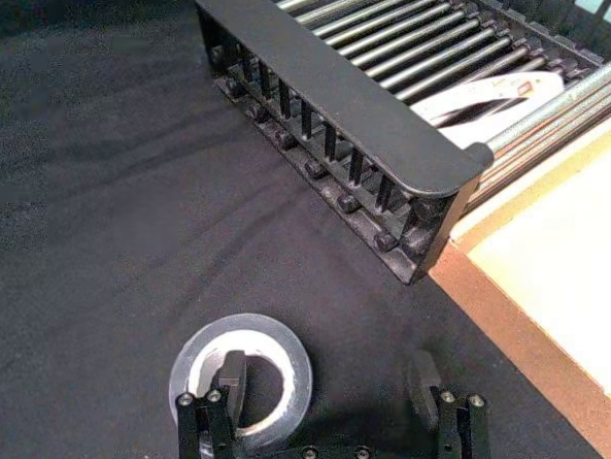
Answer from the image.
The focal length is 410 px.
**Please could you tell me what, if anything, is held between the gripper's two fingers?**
Nothing is held between them.

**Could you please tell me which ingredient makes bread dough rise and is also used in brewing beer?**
Yeast.

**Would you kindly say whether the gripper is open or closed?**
It is open.

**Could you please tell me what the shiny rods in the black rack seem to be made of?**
The shiny rods seem to be made of metal.

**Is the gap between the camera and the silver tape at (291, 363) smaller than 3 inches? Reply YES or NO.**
NO.

